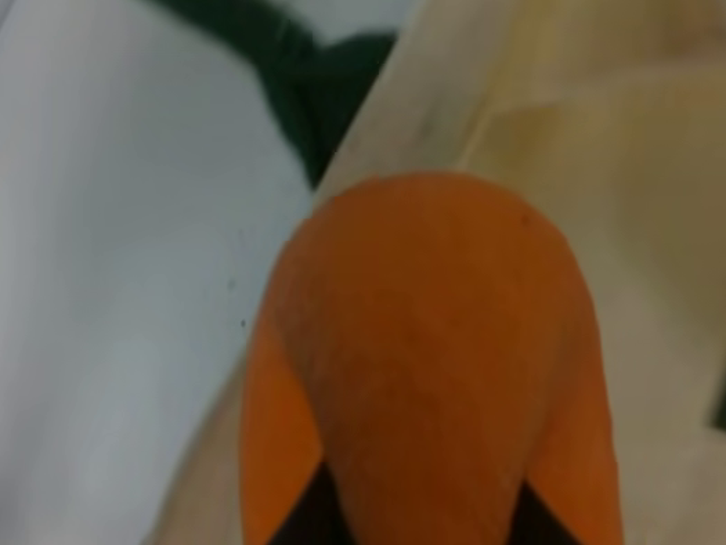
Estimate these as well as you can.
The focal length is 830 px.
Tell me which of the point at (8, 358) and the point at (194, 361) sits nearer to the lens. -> point at (194, 361)
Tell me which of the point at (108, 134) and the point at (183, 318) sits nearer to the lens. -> point at (183, 318)
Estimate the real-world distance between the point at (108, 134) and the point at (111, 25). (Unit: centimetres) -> 8.6
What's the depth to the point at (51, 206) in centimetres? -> 59.9
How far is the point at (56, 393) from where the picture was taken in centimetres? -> 55.3
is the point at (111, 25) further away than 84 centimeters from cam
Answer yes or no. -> No
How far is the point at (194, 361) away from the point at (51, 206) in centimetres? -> 18.8
